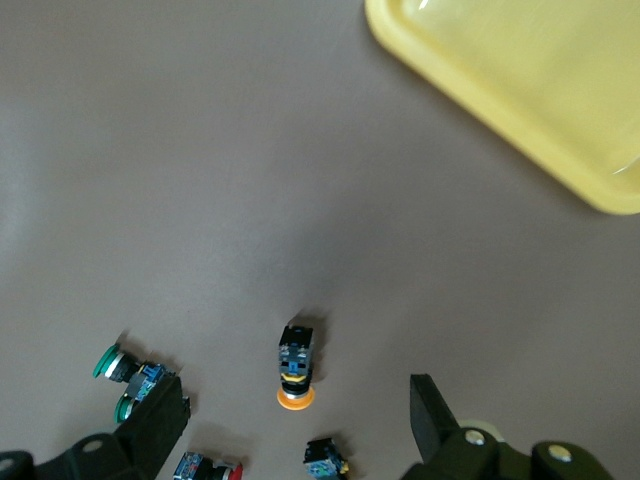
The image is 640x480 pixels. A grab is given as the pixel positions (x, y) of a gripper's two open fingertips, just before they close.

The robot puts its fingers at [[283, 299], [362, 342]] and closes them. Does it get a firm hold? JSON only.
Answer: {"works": false, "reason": "misses"}

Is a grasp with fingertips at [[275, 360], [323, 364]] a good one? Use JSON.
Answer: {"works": true}

